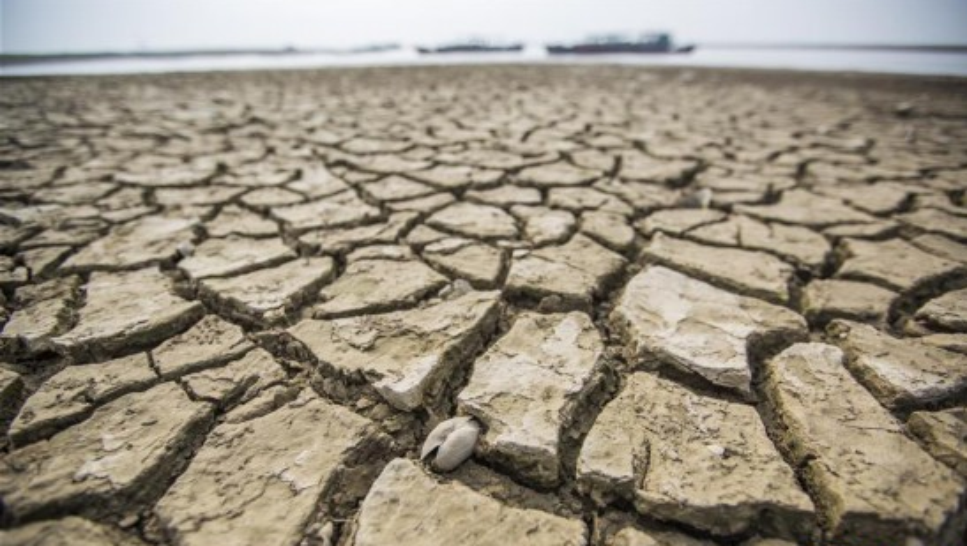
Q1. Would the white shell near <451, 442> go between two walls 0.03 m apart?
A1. No

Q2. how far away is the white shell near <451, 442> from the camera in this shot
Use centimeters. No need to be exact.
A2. Approximately 60 cm

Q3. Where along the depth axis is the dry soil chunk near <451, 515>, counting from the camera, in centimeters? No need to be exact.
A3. Approximately 55 cm

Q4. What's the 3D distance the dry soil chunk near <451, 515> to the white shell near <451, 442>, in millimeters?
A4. Approximately 75 mm

